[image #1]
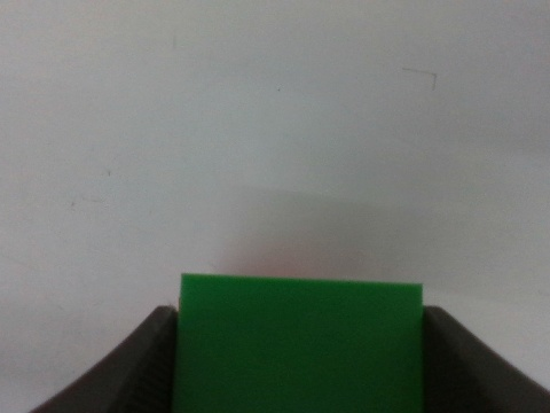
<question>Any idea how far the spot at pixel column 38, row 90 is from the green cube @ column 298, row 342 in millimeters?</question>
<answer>184</answer>
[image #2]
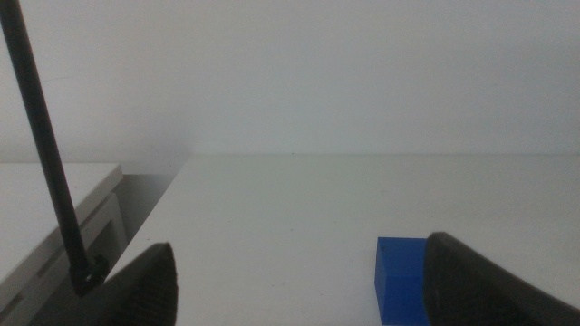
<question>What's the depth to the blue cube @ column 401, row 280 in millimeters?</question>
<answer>305</answer>
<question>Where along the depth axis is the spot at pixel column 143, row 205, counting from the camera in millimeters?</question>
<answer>731</answer>
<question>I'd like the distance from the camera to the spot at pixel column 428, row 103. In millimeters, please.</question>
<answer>615</answer>
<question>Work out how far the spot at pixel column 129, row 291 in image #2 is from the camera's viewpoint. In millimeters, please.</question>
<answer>89</answer>
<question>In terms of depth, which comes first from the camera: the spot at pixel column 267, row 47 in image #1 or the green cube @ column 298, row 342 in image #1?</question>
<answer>green cube @ column 298, row 342 in image #1</answer>
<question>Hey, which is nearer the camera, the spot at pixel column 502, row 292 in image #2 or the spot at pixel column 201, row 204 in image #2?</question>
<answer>spot at pixel column 502, row 292 in image #2</answer>
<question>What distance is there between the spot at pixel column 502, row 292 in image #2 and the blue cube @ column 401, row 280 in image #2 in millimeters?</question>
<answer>234</answer>
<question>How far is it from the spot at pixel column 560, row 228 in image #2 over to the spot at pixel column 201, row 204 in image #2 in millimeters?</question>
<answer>421</answer>
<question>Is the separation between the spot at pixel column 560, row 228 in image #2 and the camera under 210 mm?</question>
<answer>no</answer>
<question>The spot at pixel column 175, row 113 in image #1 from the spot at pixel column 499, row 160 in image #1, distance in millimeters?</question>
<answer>140</answer>
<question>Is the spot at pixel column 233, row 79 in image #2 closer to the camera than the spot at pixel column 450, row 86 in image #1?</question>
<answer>no</answer>
